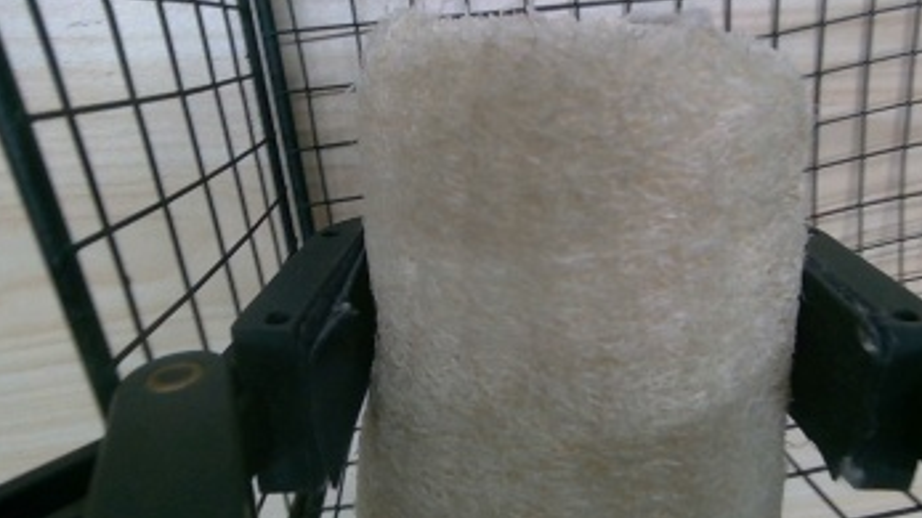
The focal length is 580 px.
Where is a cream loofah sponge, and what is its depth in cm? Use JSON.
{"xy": [588, 147], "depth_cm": 6.2}
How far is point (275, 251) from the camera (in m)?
0.143
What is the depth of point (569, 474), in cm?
7.0
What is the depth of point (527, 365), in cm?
6.8
